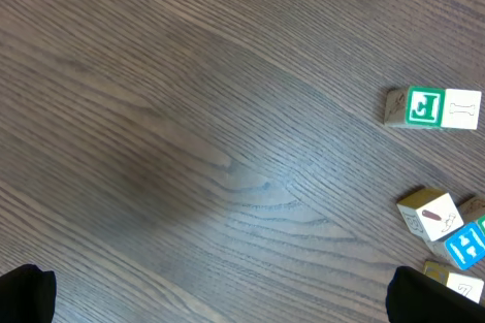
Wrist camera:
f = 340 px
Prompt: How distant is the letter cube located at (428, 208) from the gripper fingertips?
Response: 25.0 centimetres.

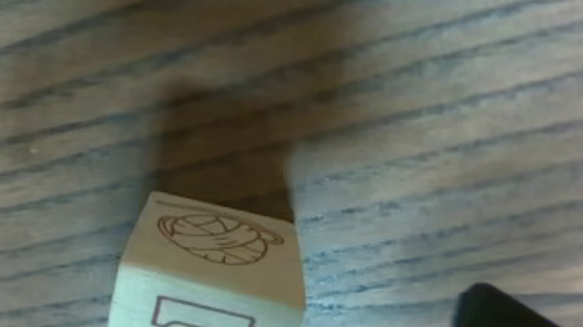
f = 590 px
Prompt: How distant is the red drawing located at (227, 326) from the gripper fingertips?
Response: 0.5 centimetres.

